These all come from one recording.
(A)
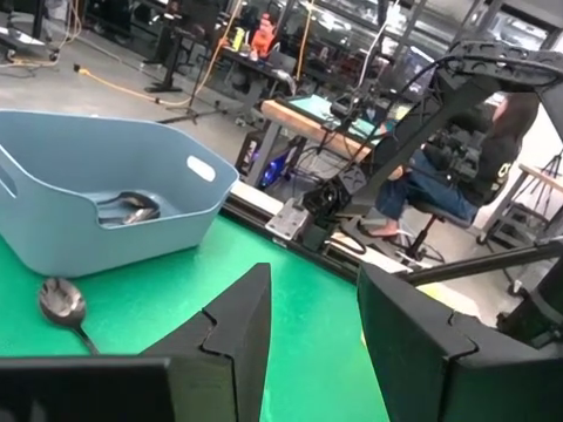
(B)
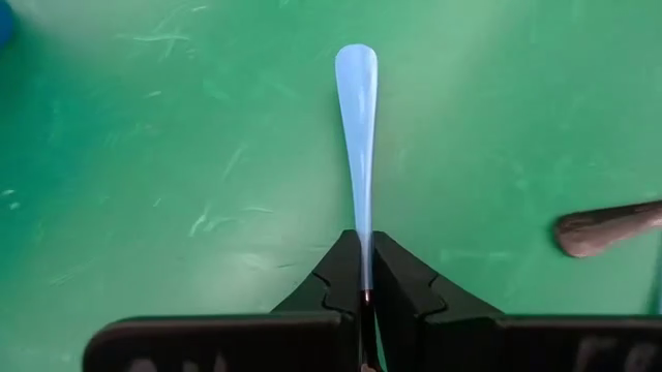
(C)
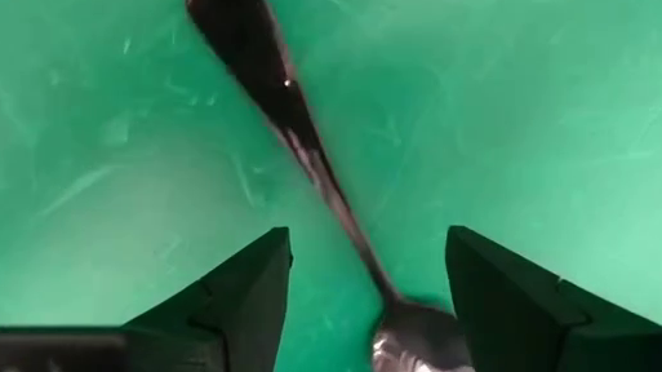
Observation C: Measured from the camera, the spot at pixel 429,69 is 0.1 m away.
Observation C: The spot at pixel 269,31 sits 0.1 m from the camera.
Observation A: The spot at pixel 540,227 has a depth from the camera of 4.0 m.
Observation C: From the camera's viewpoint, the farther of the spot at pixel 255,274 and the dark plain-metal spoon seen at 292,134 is the dark plain-metal spoon seen at 292,134.
